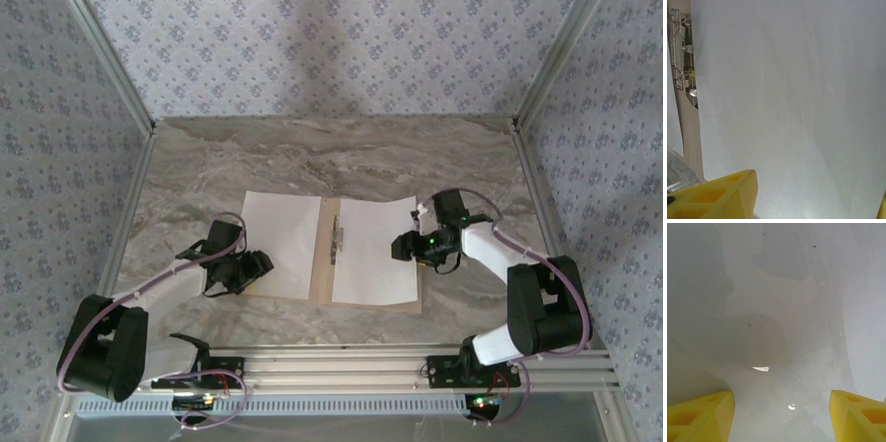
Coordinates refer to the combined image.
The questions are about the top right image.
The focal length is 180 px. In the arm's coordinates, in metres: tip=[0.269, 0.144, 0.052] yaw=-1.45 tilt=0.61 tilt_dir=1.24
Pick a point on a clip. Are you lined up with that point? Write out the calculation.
Clip: pixel (679, 49)
Going straight down, the gripper lands at: (834, 150)
Gap right in the picture ~ -0.180 m
Gap up in the picture ~ 0.084 m
Picture right, in the arm's axes = (cos(yaw), sin(yaw)) = (cos(-1.45), sin(-1.45)) = (0.121, -0.993)
Picture up, in the arm's axes = (-sin(yaw), cos(yaw)) = (0.993, 0.121)
Move = gap right * picture right + gap up * picture up = -0.180 * (0.121, -0.993) + 0.084 * (0.993, 0.121) = (0.062, 0.189) m
New position = tip + move = (0.269, 0.144) + (0.062, 0.189) = (0.331, 0.333) m
Distance to move = sqrt(0.062**2 + 0.189**2) = 0.199 m
Lined up (within 0.02 m)? 0.199 >= 0.02, so no
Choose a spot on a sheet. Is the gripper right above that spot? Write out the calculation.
Sheet: pixel (807, 100)
Going straight down, the gripper lands at: (834, 150)
Gap right in the picture ~ -0.021 m
Gap up in the picture ~ 0.035 m
Picture right, in the arm's axes = (cos(yaw), sin(yaw)) = (cos(-1.45), sin(-1.45)) = (0.121, -0.993)
Picture up, in the arm's axes = (-sin(yaw), cos(yaw)) = (0.993, 0.121)
Move = gap right * picture right + gap up * picture up = -0.021 * (0.121, -0.993) + 0.035 * (0.993, 0.121) = (0.032, 0.025) m
New position = tip + move = (0.269, 0.144) + (0.032, 0.025) = (0.301, 0.169) m
Distance to move = sqrt(0.032**2 + 0.025**2) = 0.041 m
Lined up (within 0.02 m)? 0.041 >= 0.02, so no
